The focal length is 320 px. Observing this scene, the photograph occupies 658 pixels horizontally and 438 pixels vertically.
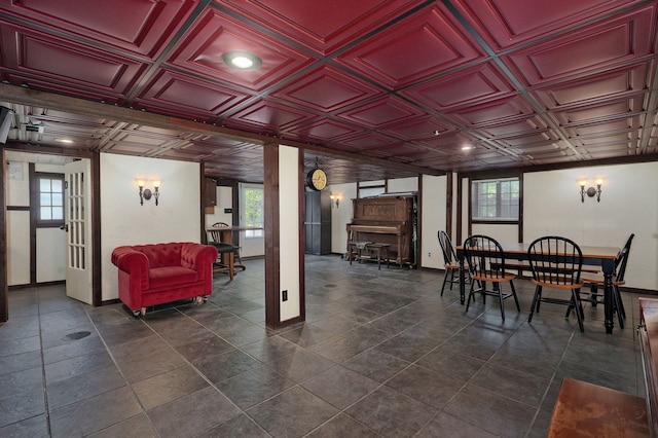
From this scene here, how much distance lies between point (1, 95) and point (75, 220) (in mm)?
3469

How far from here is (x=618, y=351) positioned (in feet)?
10.2

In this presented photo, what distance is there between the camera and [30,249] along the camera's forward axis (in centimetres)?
586

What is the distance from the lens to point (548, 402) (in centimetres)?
227

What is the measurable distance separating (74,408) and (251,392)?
1.21m

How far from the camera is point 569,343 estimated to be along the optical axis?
3.28m

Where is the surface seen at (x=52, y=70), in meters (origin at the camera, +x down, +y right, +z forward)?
(-0.97, -1.80, 2.07)

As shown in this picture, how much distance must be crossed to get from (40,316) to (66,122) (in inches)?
108

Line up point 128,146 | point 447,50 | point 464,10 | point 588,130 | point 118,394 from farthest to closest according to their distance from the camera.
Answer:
1. point 128,146
2. point 588,130
3. point 118,394
4. point 447,50
5. point 464,10

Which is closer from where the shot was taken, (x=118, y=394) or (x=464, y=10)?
(x=464, y=10)

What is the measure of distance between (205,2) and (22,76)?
1.65 metres

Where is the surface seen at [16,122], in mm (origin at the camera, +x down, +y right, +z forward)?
(-1008, -3273, 3322)

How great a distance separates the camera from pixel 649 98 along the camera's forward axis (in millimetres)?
2672

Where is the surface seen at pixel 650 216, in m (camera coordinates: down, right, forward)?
(-0.04, 5.43, 5.35)

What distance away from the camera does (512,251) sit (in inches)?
171

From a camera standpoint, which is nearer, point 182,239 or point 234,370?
point 234,370

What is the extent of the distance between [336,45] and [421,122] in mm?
1825

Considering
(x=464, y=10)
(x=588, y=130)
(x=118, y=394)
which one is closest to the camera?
(x=464, y=10)

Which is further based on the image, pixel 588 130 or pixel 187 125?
pixel 588 130

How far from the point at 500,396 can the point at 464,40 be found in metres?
2.44

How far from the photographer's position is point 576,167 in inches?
234

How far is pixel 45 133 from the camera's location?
146 inches

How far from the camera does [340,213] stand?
33.9ft
